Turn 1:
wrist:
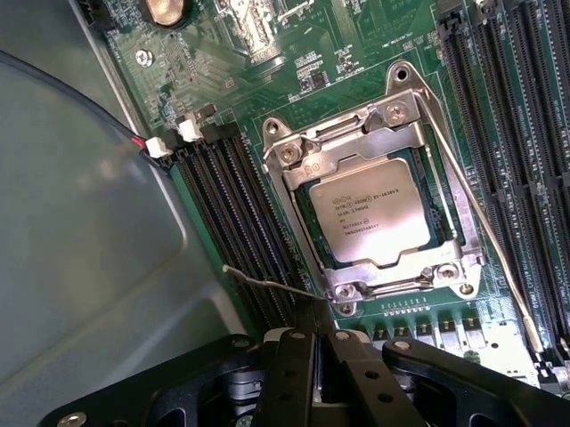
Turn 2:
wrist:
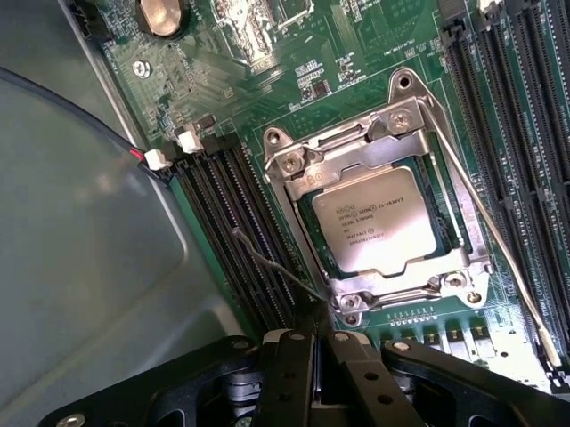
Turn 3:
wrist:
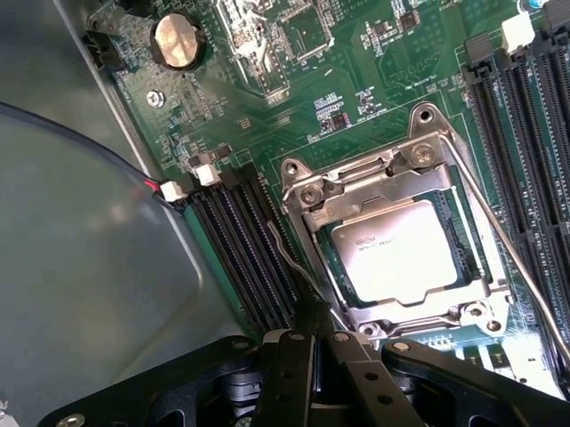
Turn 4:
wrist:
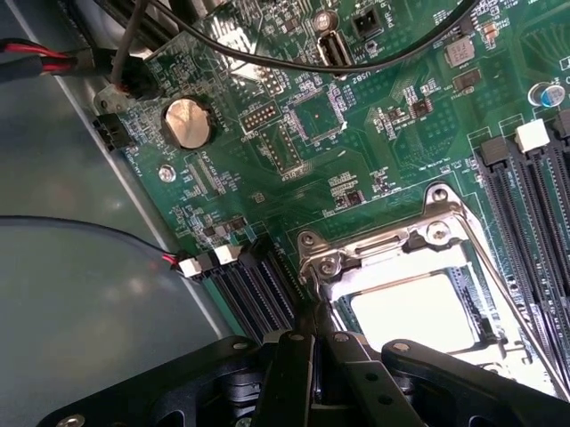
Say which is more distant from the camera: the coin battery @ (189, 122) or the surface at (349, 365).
the coin battery @ (189, 122)

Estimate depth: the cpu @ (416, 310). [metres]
approximately 0.146 metres

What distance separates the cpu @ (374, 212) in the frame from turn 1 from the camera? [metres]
approximately 0.147 metres

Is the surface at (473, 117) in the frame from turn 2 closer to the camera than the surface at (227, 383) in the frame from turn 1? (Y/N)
N

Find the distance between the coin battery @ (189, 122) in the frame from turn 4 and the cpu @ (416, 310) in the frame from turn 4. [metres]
approximately 0.122 metres

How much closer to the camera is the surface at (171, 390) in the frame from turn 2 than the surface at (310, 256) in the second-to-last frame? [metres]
0.080 metres

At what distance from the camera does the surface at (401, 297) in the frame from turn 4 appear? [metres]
approximately 0.146 metres

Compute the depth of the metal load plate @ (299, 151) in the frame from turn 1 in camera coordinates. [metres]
approximately 0.150 metres

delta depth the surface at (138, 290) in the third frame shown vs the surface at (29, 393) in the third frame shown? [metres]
approximately 0.044 metres

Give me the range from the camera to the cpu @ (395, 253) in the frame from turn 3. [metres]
approximately 0.144 metres

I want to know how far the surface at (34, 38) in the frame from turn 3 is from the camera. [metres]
approximately 0.134 metres

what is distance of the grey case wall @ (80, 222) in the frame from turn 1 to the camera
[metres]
approximately 0.135 metres

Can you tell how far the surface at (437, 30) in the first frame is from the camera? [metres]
approximately 0.123 metres

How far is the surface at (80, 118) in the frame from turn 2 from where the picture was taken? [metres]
approximately 0.148 metres

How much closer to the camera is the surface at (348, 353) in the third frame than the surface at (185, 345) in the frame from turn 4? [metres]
0.061 metres

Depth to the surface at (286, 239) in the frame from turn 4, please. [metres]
approximately 0.159 metres

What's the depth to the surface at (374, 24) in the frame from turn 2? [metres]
approximately 0.127 metres

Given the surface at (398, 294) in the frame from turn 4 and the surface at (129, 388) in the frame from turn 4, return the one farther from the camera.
the surface at (398, 294) in the frame from turn 4

